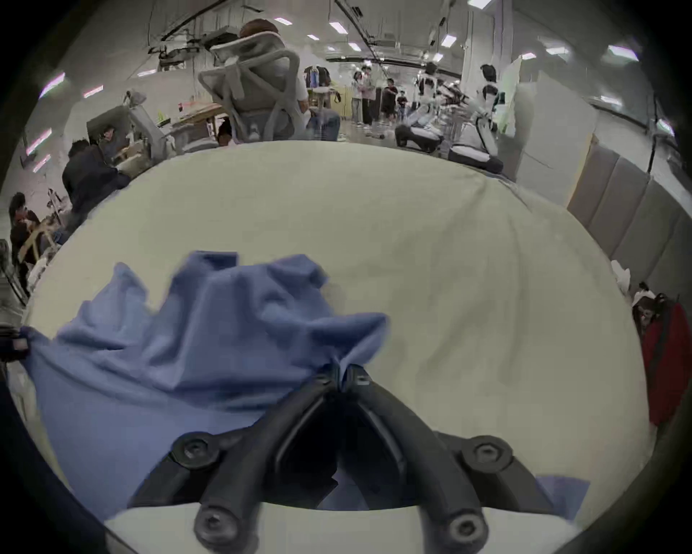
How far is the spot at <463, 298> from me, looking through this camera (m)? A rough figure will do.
0.17 m from the camera.

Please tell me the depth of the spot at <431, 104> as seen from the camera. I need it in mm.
About 2140 mm.

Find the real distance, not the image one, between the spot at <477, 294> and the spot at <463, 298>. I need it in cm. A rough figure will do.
Somewhere around 2 cm.

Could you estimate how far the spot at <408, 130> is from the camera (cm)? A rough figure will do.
Depth: 251 cm.

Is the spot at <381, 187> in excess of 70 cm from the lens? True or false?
False.

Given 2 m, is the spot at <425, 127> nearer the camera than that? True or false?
False.

